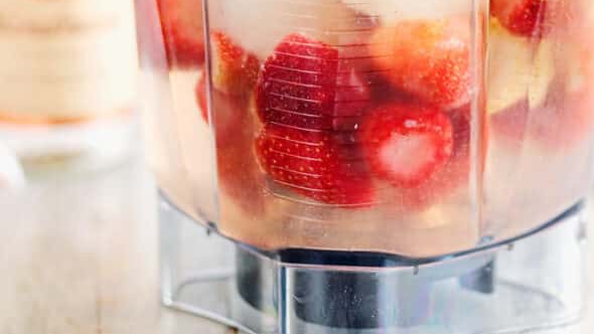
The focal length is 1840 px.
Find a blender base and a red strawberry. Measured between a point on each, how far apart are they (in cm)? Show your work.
Blender base: pixel (369, 294), depth ≈ 56.9 cm
Red strawberry: pixel (314, 165), depth ≈ 55.4 cm
Difference across the image ≈ 4.5 cm
Depth difference = 56.9 - 55.4 = 1.5 cm
Total distance = sqrt(difference across the image^2 + depth difference^2) = sqrt(4.5^2 + 1.5^2) = 4.7 cm
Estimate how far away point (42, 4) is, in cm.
71.6
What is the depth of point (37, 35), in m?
0.72
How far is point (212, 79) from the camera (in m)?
0.57
